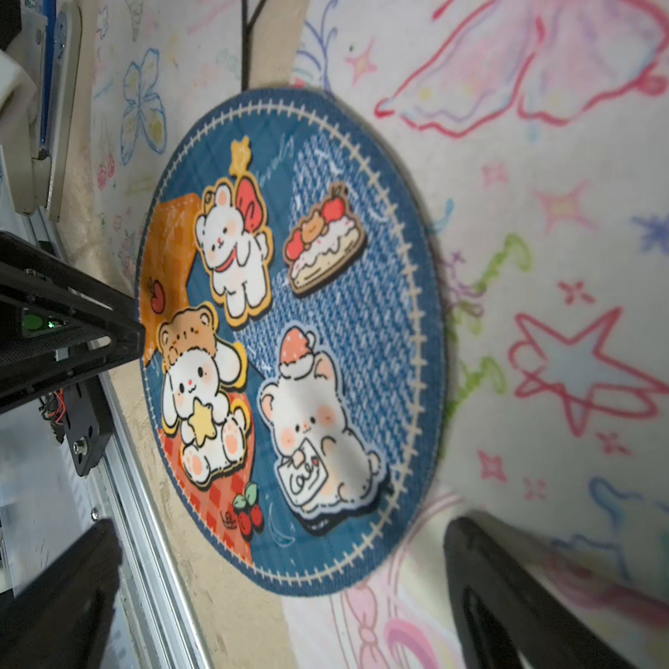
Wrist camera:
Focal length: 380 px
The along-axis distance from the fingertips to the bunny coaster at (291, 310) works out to 2.6 inches.
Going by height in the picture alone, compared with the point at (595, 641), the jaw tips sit higher.
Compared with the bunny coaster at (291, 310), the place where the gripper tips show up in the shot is lower.
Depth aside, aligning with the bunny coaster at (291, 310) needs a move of 0.1 inches to the right and 1.3 inches up.
